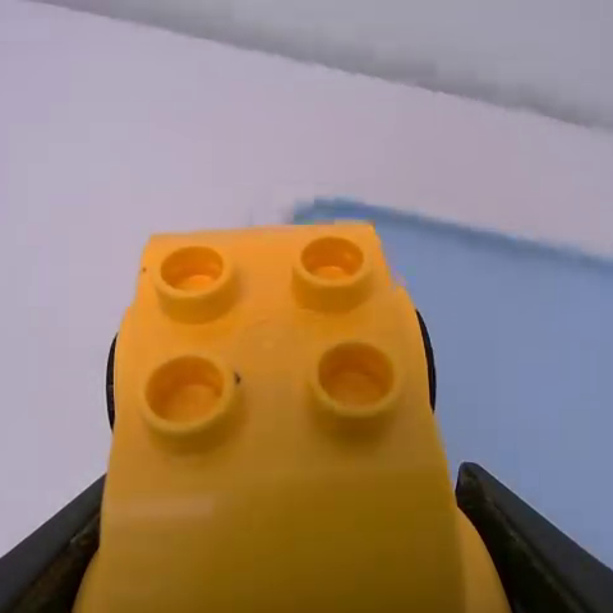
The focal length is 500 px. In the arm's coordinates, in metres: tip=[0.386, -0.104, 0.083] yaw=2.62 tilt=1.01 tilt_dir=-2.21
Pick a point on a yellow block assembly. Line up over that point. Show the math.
Yellow block assembly: at (277, 479)
Spot straight below the gripper: (298, 496)
Error right in the image ~ -0.009 m
Error up in the image ~ -0.006 m, after correcting for the viewing angle (in raw pixels, the point is above the landing spot)
Image right, in the arm's axes = (cos(yaw), sin(yaw)) = (cos(2.62), sin(2.62)) = (-0.867, 0.498)
Image up, in the arm's axes = (-sin(yaw), cos(yaw)) = (-0.498, -0.867)
Move = error right * image right + error up * image up = -0.009 * (-0.867, 0.498) + (-0.006) * (-0.498, -0.867) = (0.011, 0.001) m
Goal = tip + move = (0.386, -0.104) + (0.011, 0.001) = (0.397, -0.103) m
Length of the move = sqrt(0.011**2 + 0.001**2) = 0.011 m
Lined up before moving (within 0.02 m)? 0.011 < 0.02, so yes
